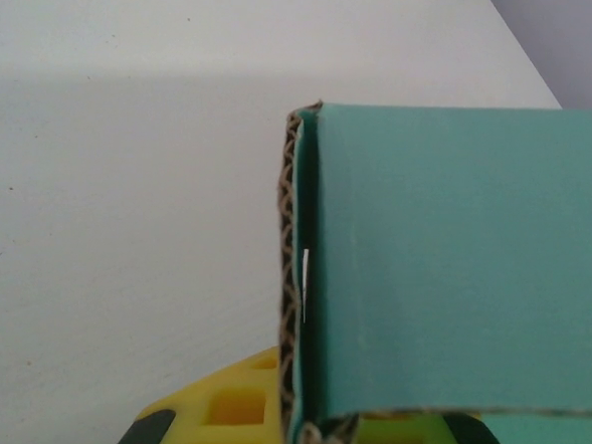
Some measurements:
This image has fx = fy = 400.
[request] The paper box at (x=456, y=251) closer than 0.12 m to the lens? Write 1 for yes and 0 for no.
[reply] 1
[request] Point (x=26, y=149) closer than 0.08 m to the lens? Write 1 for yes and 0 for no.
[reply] 0
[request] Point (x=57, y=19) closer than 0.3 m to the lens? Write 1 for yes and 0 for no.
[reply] 1
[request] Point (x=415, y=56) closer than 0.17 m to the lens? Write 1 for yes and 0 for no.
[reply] 0
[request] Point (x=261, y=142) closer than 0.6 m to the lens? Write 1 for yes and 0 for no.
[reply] 1
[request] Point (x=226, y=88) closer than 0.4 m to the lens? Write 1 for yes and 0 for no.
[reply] 1
